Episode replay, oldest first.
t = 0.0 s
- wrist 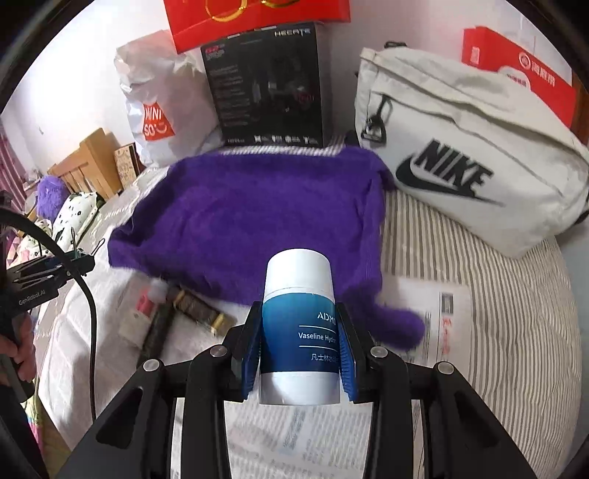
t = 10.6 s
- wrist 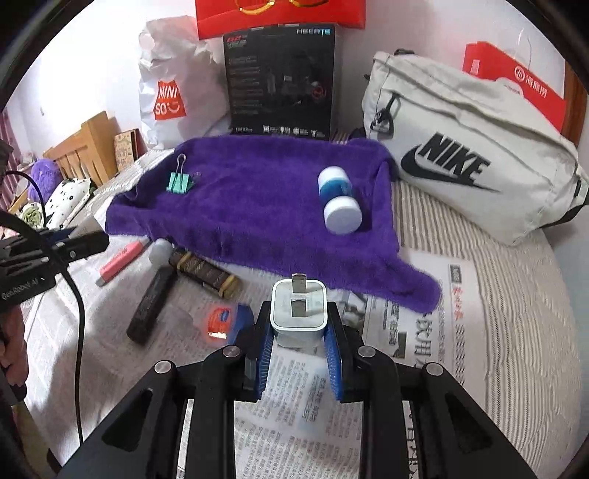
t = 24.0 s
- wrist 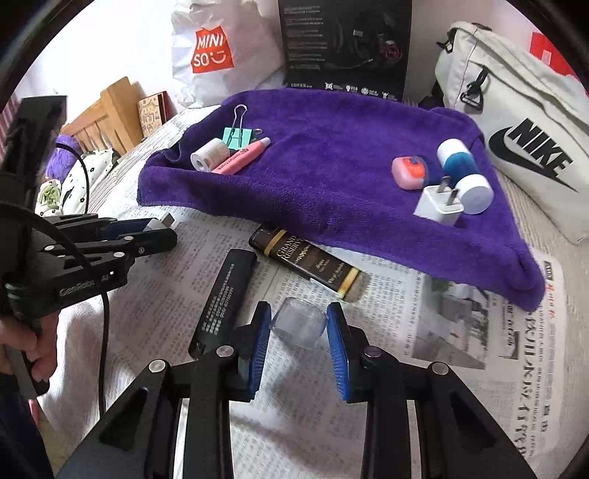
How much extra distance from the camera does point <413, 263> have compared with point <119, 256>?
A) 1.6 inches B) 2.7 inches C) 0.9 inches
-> A) 1.6 inches
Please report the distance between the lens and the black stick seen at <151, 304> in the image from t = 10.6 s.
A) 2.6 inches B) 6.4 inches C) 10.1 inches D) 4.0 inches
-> B) 6.4 inches
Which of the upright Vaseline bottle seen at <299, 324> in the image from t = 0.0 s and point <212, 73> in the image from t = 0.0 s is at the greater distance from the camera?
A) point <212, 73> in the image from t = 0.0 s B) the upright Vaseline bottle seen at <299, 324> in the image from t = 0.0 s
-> A) point <212, 73> in the image from t = 0.0 s
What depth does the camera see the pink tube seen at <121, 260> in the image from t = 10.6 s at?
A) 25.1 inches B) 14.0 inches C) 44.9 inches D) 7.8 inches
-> D) 7.8 inches
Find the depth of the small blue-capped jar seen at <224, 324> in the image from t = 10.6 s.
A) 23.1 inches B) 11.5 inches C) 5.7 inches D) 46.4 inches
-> C) 5.7 inches
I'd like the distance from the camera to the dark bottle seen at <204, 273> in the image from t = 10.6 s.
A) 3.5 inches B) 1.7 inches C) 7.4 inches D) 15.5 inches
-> C) 7.4 inches
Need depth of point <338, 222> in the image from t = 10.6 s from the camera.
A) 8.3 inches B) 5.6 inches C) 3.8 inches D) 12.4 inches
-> A) 8.3 inches
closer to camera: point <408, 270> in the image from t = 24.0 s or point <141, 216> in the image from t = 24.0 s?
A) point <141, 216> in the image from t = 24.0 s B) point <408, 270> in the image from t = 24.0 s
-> B) point <408, 270> in the image from t = 24.0 s
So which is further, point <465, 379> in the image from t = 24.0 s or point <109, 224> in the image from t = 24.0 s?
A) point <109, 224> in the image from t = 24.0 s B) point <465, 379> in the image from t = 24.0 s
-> A) point <109, 224> in the image from t = 24.0 s
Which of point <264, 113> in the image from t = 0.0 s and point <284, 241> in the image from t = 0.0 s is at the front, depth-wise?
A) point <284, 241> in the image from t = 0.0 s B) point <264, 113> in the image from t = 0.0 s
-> A) point <284, 241> in the image from t = 0.0 s
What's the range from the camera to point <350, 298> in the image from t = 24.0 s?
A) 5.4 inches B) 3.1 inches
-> A) 5.4 inches
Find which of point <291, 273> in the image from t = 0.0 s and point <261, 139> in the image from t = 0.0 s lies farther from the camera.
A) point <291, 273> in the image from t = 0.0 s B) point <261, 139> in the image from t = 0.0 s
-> B) point <261, 139> in the image from t = 0.0 s
